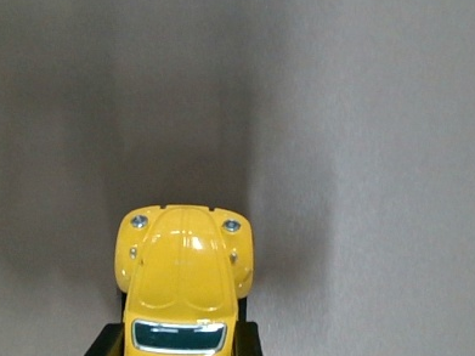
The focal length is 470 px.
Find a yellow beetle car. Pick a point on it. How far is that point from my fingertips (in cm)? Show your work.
Where the fingertips would meet: at (179, 344), depth: about 16.4 cm
Yellow beetle car: at (185, 256), depth: about 14.4 cm
Ahead = object depth - fingertip depth = 14.4 - 16.4 = -2.0 cm
Right of the fingertips: about 0.3 cm
Down from the fingertips: about -3.4 cm
Distance = sqrt(ahead^2 + right^2 + down^2) = sqrt((-2.0)^2 + 0.3^2 + (-3.4)^2) = 4.0 cm
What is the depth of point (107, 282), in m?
0.173
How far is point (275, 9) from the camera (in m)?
0.162
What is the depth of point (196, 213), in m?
0.151
